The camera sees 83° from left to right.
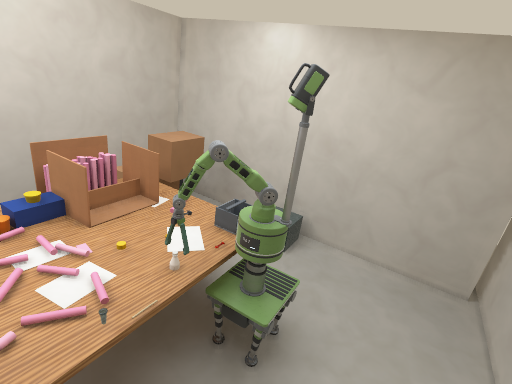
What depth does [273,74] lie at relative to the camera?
3710 mm

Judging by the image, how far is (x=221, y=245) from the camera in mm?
2209

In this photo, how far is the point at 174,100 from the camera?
456.4cm

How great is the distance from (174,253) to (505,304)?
2905 mm

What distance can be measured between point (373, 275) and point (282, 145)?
1967mm

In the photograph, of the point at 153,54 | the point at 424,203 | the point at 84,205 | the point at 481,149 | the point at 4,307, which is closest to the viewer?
the point at 4,307

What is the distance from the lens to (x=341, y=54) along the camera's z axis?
324.2 cm

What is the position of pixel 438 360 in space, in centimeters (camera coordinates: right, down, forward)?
(152.3, 140.6, 242.3)

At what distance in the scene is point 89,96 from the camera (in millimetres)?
3438

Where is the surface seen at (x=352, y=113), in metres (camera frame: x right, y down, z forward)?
(1.110, -0.903, 3.340)

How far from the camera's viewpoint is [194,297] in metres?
2.698

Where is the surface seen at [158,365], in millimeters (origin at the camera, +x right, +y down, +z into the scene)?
(-688, 1224, 2048)

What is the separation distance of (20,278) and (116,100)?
2.736 metres

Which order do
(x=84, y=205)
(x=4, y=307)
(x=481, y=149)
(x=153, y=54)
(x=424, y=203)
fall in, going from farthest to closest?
(x=153, y=54) → (x=424, y=203) → (x=481, y=149) → (x=84, y=205) → (x=4, y=307)

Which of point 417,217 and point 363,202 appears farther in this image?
point 363,202

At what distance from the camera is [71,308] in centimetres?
143.4

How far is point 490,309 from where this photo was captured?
2857mm

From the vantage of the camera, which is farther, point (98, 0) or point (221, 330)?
point (98, 0)

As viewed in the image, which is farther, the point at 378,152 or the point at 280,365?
the point at 378,152

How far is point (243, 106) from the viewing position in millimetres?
4053

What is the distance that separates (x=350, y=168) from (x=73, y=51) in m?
3.378

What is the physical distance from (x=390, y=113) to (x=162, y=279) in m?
2.808

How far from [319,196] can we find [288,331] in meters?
1.829
